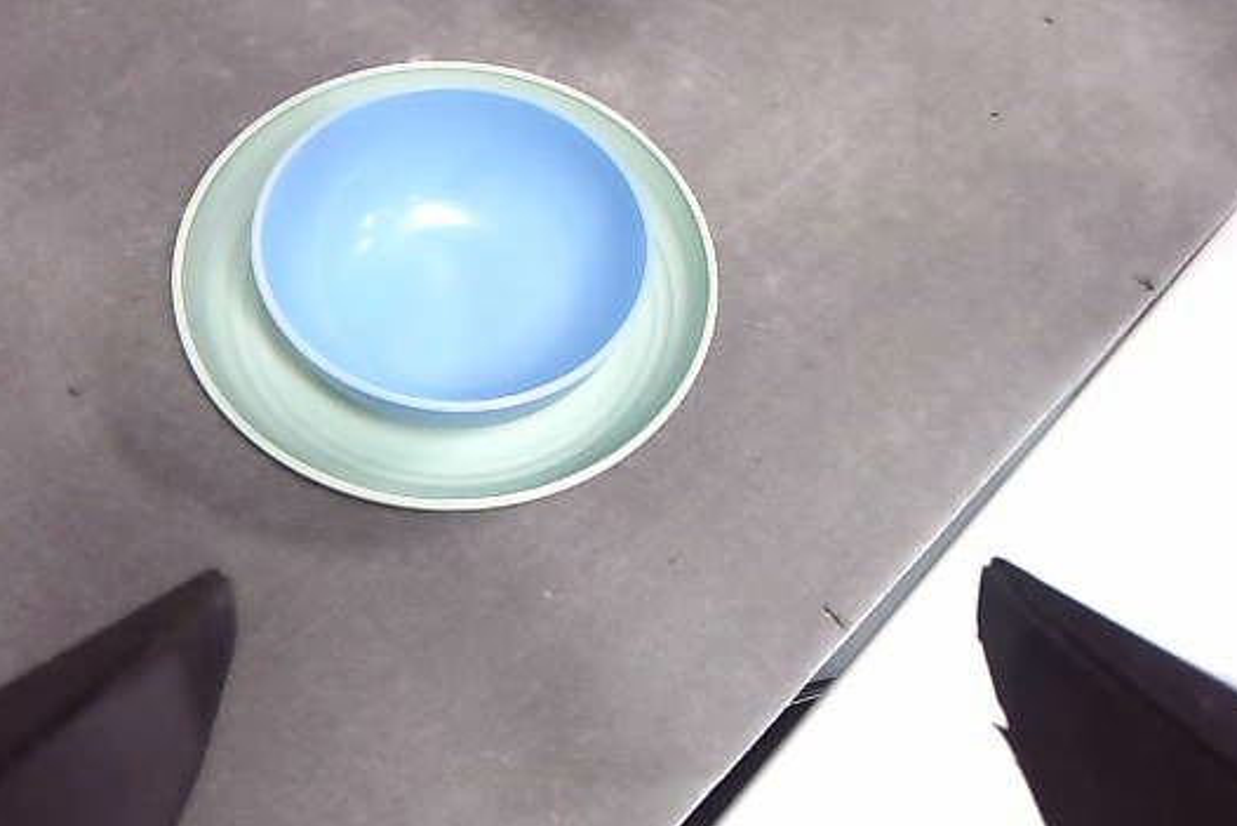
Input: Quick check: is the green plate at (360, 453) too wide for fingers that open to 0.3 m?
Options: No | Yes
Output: No
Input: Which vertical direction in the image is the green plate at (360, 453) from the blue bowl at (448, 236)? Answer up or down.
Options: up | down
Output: down
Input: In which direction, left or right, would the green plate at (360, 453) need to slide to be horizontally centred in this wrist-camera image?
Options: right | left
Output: right
